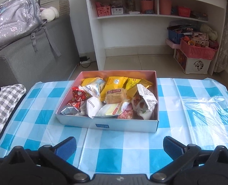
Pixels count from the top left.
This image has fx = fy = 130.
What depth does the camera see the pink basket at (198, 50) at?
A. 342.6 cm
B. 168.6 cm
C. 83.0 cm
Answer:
C.
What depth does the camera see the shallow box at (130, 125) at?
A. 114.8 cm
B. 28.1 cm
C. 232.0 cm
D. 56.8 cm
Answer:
B.
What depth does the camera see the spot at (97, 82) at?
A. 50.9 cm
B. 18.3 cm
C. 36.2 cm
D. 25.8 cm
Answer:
C.
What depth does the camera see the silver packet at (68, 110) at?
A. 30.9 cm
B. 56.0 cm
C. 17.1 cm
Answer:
A.
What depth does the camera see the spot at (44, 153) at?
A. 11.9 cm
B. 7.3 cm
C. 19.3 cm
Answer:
B.
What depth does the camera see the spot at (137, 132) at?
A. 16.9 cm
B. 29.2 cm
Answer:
B.
